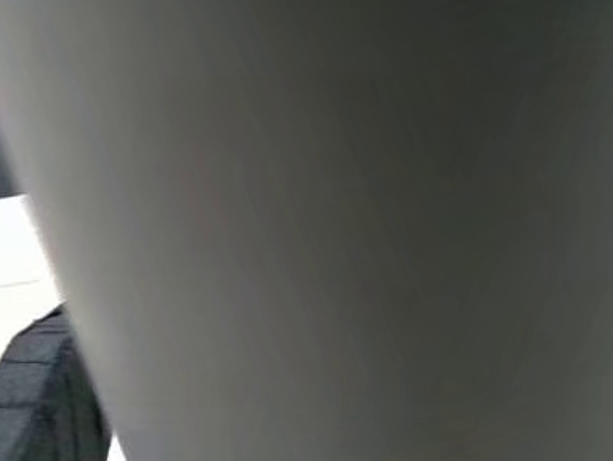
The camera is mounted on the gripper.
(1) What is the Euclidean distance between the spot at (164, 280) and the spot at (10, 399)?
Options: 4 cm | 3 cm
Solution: 3 cm
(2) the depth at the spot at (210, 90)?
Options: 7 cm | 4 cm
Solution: 4 cm
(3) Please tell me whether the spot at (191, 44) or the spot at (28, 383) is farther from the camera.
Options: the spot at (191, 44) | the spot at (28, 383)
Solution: the spot at (28, 383)
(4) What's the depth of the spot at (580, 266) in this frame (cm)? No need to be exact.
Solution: 5 cm
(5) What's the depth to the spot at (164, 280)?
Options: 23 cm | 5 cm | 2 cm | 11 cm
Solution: 5 cm
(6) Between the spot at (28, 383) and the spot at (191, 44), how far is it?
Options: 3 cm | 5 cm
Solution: 5 cm
